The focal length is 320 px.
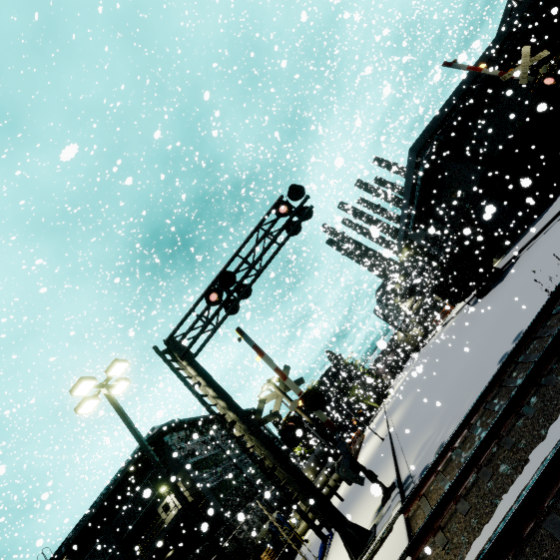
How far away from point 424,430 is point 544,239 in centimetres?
1283

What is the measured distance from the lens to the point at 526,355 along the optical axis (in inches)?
307

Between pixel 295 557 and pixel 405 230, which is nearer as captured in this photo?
pixel 295 557

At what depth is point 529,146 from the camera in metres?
25.1

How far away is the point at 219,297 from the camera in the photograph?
37.6 ft

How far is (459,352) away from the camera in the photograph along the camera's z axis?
61.8ft

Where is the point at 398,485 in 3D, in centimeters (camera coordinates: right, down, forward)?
(359, 625, 1021)

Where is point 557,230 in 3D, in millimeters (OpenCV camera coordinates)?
(13542, -2509, 16255)

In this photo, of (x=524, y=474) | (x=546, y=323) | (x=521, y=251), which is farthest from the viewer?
(x=521, y=251)

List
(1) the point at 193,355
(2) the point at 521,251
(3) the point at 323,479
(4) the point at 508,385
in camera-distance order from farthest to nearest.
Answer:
1. (3) the point at 323,479
2. (2) the point at 521,251
3. (1) the point at 193,355
4. (4) the point at 508,385

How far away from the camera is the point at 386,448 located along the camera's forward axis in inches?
680

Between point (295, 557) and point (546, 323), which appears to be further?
point (295, 557)

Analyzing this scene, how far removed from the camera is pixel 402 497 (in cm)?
923

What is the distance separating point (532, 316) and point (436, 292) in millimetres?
24333

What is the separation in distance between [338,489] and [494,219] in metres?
28.1

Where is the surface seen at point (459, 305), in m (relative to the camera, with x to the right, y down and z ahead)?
(24.06, 3.34, 44.48)

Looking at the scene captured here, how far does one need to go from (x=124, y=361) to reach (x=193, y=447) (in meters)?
23.1

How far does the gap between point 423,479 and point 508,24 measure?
3704 cm

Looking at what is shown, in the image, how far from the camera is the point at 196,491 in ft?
84.7

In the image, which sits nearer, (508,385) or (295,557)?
(508,385)

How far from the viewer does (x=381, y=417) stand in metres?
38.1

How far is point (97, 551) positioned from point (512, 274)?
38705mm

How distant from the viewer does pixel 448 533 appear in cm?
564
